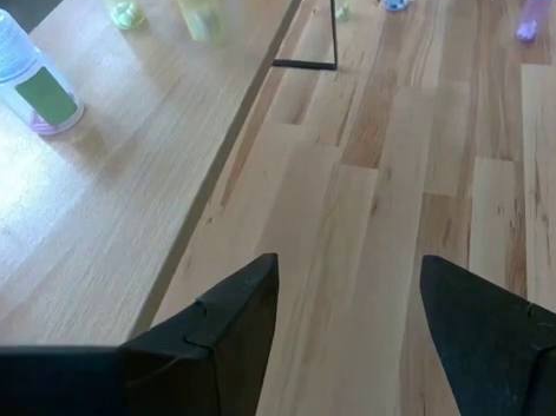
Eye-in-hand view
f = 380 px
**Question:** I'd like to know the width of the green label near (43, 92). I need it in inches.
**Answer:** 0.7 in

**Question:** Tell me the distance between the camera and the yellowish bottle near (126, 14). I need it in inches.
**Answer:** 10.9 in

**Question:** Which is closer to the camera if you compare the green label near (43, 92) and the pink bottle near (528, 32)?
**Answer:** the green label

